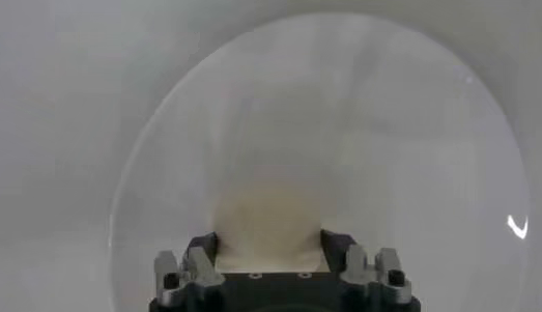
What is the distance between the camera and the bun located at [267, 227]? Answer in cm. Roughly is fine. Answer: Roughly 22 cm from the viewpoint.
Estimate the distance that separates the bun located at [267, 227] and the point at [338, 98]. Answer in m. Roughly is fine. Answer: Estimated: 0.10 m.
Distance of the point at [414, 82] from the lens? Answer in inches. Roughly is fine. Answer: Its depth is about 10 in.
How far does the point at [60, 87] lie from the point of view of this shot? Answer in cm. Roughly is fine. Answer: Estimated at 20 cm.
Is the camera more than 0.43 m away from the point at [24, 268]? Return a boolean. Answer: False
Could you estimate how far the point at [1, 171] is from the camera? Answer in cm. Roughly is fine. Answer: Estimated at 20 cm.
